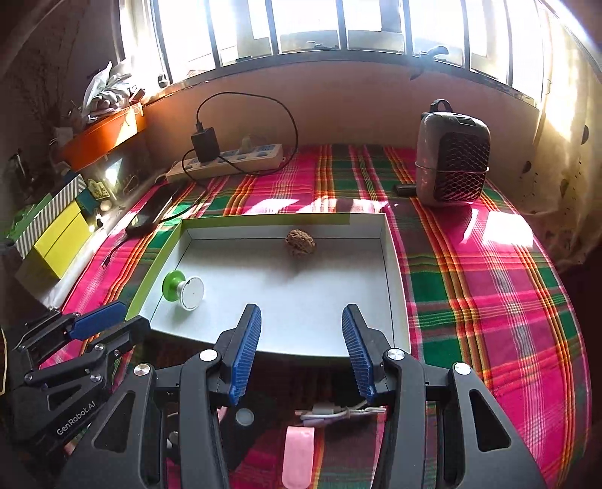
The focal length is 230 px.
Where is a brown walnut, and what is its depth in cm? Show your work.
Pixel: (300, 243)
Edges: (292, 229), (308, 254)
Size in pixels = √((308 − 292)² + (254 − 229)²) = 30 px
Actual size ≈ 2.9 cm
Distance from the camera = focal length × actual size ÷ size in pixels = 230 × 2.9 ÷ 30 = 22.2 cm
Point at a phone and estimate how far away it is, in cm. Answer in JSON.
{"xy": [150, 210], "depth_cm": 34.6}
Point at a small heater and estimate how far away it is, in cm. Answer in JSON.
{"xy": [451, 154], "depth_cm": 21.7}
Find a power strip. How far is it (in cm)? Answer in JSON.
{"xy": [231, 156], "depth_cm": 42.4}
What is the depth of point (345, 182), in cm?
35.0
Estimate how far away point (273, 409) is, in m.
0.125
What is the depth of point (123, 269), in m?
0.267
